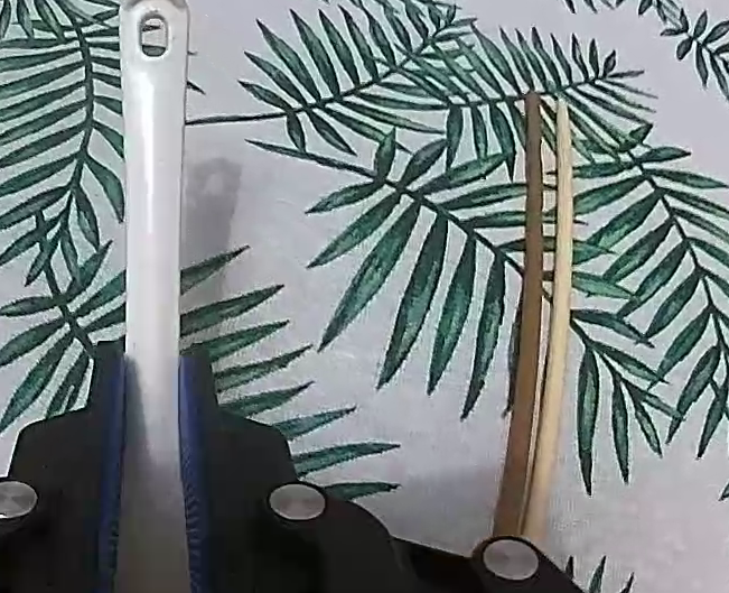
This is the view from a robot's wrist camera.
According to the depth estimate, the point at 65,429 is 9 cm from the camera.
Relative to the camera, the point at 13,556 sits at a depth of 7 cm.
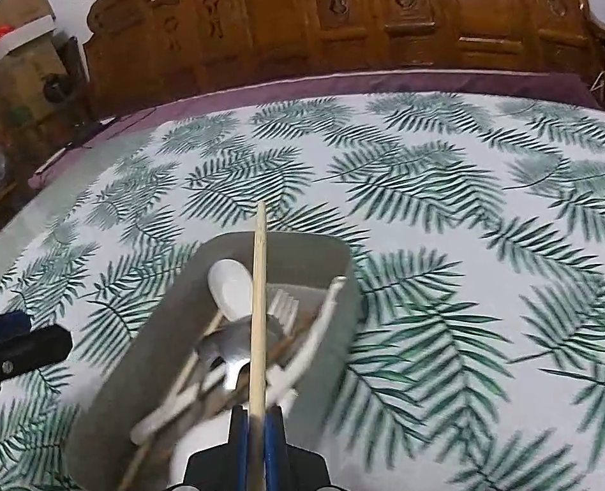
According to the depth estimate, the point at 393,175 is 42 cm from the camera.
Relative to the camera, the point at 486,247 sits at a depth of 30 cm.
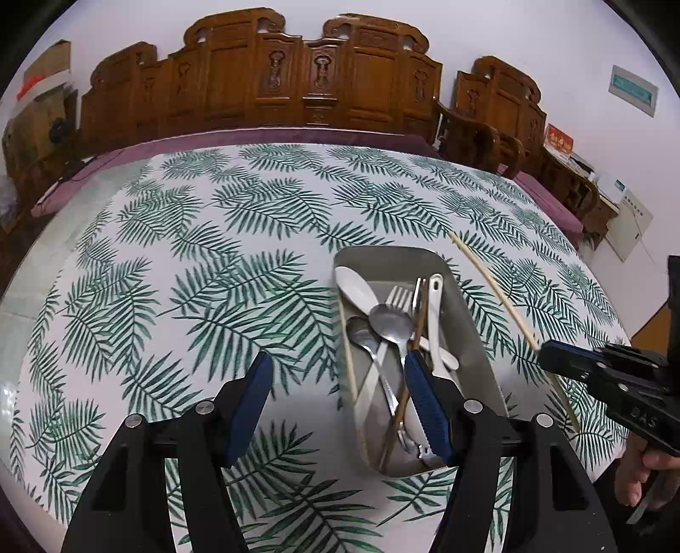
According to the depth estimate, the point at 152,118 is 88 cm from the camera.
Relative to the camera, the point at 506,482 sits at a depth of 16 cm.
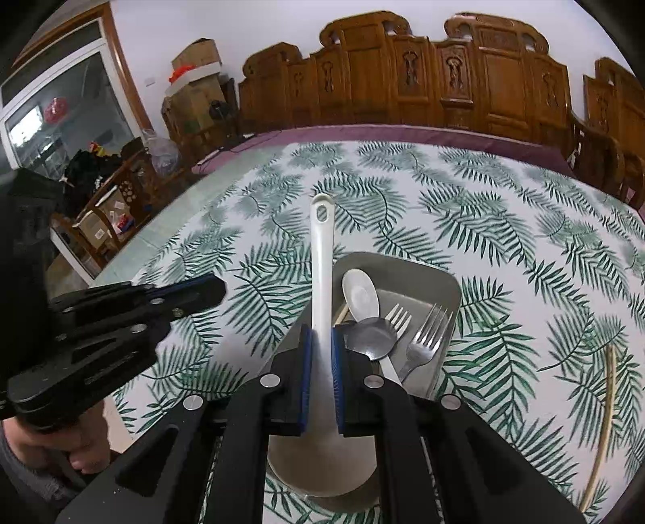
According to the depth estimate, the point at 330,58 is 101 cm from the camera.
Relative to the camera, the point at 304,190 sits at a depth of 47 cm.
